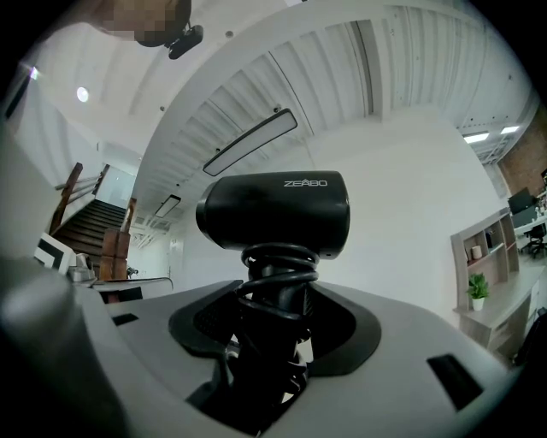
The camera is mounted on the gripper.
Checking: how far is point column 228, row 109 from my camera right now?
1) 1.54 m
2) 1.07 m
2) 1.07 m
How far does the camera sit from point column 261, row 145?
1) 1.20 m
2) 2.44 m
1) 1.20 m
Now determine: point column 208, row 167 or point column 297, row 108, which is farther from the camera?
1) point column 208, row 167
2) point column 297, row 108
1) point column 208, row 167
6 m: is point column 177, row 219 farther than that from the camera?
1) Yes
2) No
2) No
